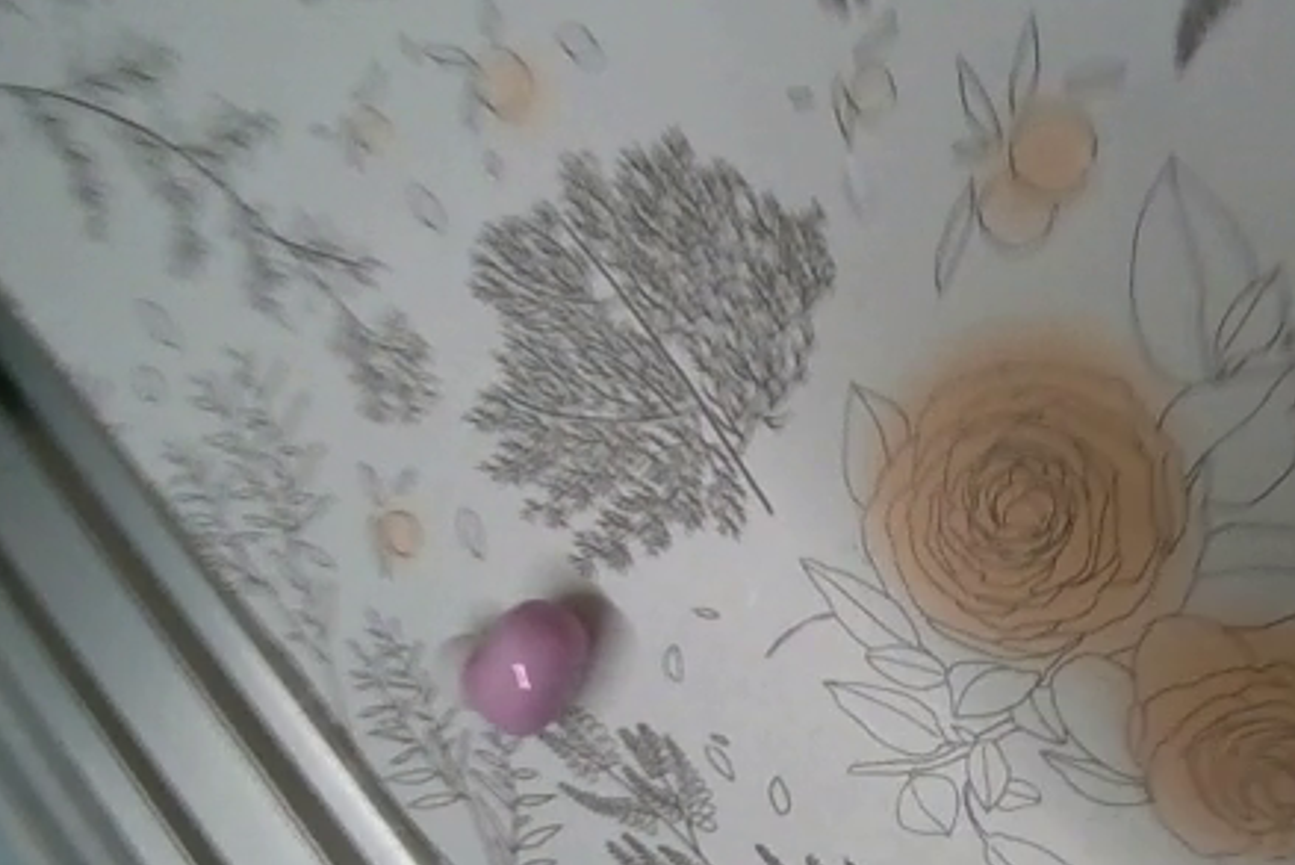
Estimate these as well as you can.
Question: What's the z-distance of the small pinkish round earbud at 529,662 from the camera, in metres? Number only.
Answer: 0.168

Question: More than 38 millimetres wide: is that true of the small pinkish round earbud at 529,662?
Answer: No

